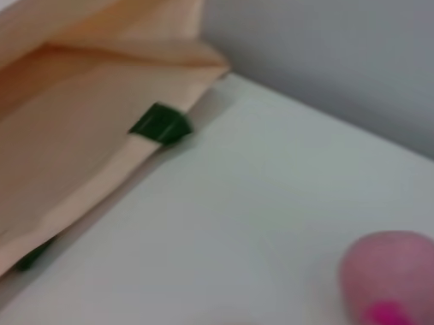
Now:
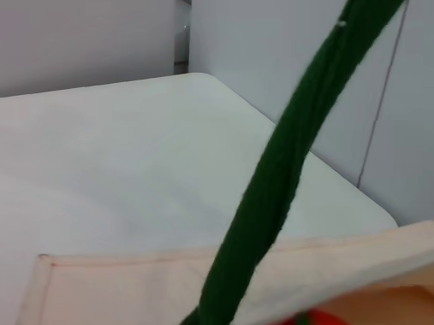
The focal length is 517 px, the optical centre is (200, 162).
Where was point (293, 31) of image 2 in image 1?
out of view
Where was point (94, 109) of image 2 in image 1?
out of view
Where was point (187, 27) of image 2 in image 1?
out of view
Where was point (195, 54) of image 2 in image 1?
out of view
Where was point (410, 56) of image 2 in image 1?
out of view
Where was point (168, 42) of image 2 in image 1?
out of view
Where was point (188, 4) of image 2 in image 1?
out of view
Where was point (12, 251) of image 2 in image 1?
out of view
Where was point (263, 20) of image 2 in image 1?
out of view
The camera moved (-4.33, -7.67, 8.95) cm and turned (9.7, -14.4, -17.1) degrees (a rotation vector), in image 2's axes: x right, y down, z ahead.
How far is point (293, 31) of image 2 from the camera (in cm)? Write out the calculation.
Same point in image 1: out of view, so can't triangulate
Depth by eye ≈ 61.1 cm
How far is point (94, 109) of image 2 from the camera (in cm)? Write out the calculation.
Same point in image 1: out of view, so can't triangulate
Depth by eye ≈ 67.8 cm
